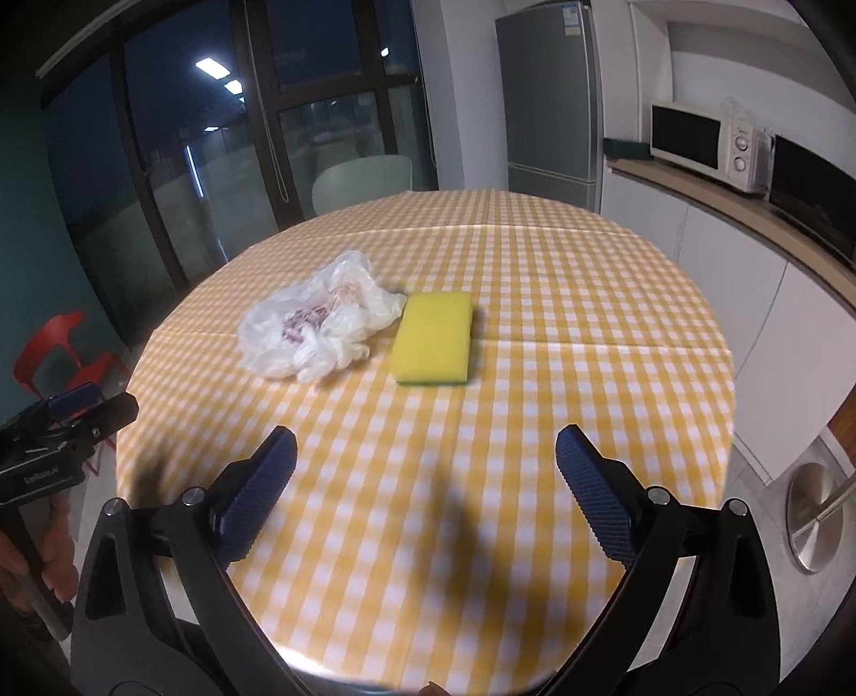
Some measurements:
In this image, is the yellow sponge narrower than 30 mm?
Nope
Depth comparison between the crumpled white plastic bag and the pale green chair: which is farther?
pale green chair
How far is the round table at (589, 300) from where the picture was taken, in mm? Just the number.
305
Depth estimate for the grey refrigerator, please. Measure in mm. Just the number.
954
